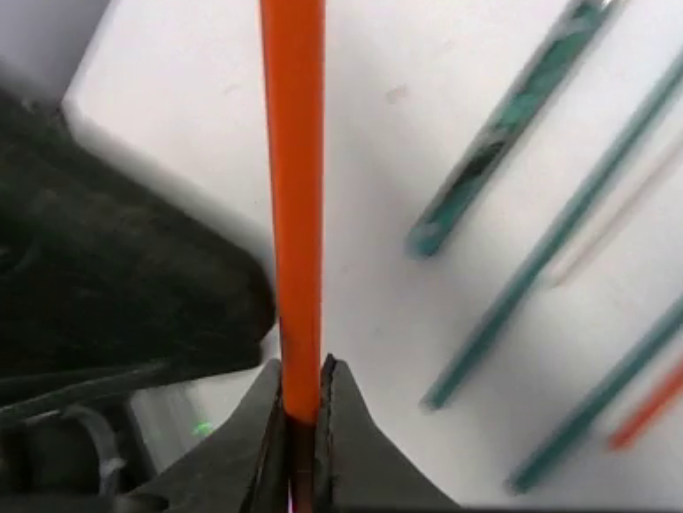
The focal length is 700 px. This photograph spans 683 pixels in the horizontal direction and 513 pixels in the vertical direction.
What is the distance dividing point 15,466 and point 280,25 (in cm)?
38.9

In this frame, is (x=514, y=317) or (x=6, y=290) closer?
(x=6, y=290)

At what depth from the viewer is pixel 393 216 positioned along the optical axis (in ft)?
0.999

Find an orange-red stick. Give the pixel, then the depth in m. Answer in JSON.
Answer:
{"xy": [289, 94], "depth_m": 0.076}

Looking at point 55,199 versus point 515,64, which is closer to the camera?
point 55,199

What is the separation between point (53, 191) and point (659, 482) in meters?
0.210

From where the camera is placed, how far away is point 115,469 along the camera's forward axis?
41.9 cm

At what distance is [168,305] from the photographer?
0.094m

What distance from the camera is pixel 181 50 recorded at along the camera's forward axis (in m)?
0.424

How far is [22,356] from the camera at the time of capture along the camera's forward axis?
10.0cm

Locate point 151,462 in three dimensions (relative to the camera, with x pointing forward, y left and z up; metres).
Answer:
(0.423, 0.118, -0.128)

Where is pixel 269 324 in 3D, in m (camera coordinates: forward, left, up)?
(0.097, 0.010, -0.010)

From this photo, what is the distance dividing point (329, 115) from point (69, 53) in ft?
1.041

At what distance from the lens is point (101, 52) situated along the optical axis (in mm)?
495

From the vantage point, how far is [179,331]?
0.096 meters

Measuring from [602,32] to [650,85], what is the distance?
0.090 feet

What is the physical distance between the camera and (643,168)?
23.4cm

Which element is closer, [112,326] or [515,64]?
[112,326]
